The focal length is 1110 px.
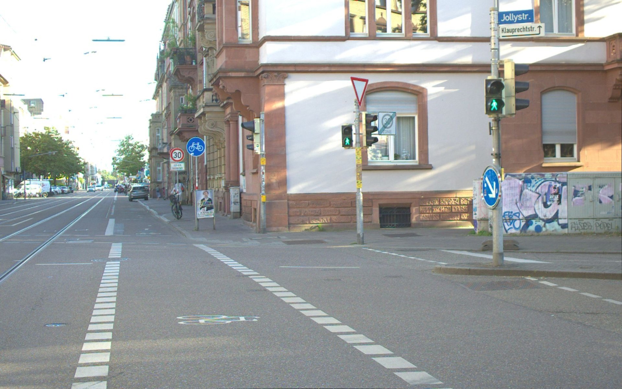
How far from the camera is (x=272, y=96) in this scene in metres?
33.1

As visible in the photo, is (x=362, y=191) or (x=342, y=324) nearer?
(x=342, y=324)

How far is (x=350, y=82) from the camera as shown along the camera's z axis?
32.8 metres

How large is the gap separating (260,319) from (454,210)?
71.1 ft

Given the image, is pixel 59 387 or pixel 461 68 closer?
pixel 59 387

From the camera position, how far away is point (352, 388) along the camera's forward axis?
8069 millimetres

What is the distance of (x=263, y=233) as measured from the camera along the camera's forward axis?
32.1 meters

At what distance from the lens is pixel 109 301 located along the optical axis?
13910mm

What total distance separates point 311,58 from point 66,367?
2428 centimetres

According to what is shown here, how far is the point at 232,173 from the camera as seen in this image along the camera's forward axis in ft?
164

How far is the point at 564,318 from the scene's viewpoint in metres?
12.2

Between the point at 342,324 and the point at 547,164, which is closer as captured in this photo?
the point at 342,324

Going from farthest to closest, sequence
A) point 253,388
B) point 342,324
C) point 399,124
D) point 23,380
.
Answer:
point 399,124 > point 342,324 > point 23,380 > point 253,388

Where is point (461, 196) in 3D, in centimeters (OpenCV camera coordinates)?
(455, 18, 3321)

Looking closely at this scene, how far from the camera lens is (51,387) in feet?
26.9

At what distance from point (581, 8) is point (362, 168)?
8502mm

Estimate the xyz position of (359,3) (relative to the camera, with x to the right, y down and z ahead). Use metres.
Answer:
(1.75, -6.42, 38.41)

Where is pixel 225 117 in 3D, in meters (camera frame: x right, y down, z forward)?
(-3.56, -3.10, 47.39)

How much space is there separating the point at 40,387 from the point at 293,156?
2446 centimetres

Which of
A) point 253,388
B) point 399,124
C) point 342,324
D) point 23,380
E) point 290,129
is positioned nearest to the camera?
point 253,388

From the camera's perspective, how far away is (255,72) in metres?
33.8

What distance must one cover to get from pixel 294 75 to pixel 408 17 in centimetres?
785

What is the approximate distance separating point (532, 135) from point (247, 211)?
45.1ft
